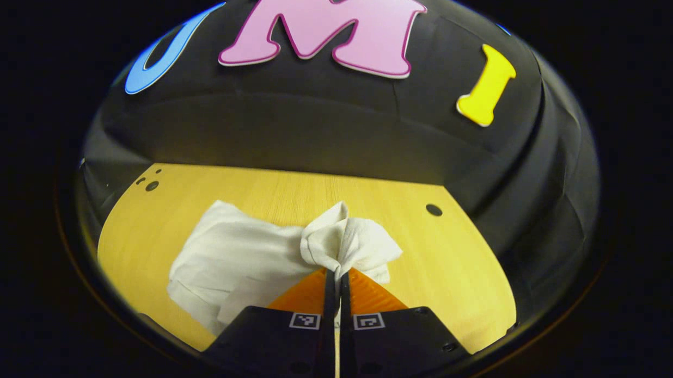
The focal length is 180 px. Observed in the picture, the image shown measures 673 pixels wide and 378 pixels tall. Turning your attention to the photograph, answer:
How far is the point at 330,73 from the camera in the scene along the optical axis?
225 mm

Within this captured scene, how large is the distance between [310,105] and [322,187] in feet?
0.746

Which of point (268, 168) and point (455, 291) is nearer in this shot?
point (455, 291)

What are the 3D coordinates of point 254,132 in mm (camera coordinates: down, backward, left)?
(-136, -325, 176)

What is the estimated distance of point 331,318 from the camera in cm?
6.3

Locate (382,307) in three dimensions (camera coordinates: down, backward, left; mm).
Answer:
(73, -72, -25)

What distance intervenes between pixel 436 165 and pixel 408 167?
85 millimetres

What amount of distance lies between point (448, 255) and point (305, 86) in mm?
467

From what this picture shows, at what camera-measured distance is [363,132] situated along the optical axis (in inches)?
13.14

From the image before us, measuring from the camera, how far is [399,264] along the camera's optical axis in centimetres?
27.4

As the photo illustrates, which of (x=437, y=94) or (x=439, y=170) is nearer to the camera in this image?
(x=437, y=94)

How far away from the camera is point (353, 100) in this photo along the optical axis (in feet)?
0.881

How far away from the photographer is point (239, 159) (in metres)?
0.398

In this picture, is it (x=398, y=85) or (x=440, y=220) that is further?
(x=440, y=220)

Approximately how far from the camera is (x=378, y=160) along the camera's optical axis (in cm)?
41.4

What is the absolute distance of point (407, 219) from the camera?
0.375 m

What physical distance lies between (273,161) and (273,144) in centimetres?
6.6
